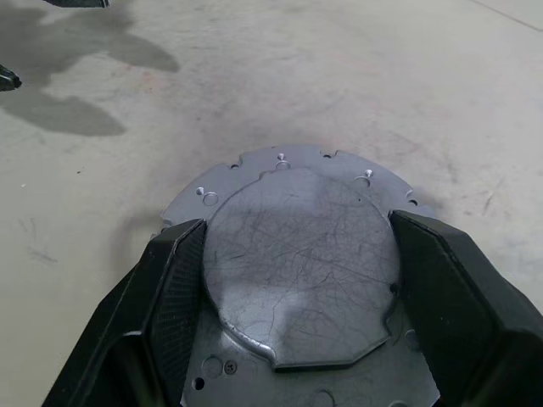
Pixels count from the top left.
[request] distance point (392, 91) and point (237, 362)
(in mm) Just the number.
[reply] 166
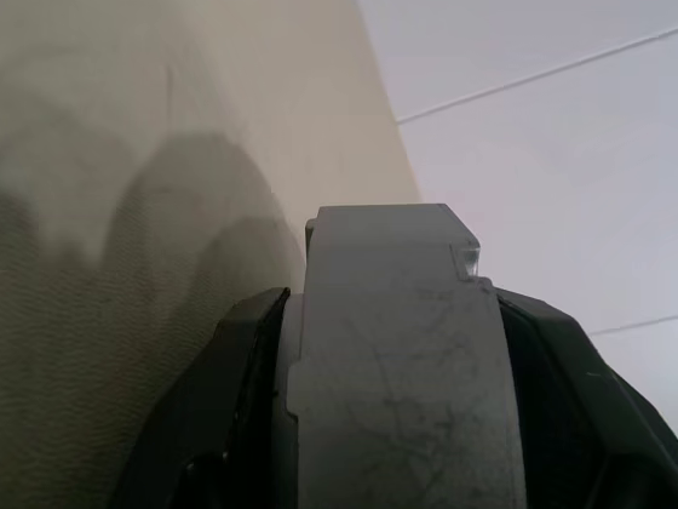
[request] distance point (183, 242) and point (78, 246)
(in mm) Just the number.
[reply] 25
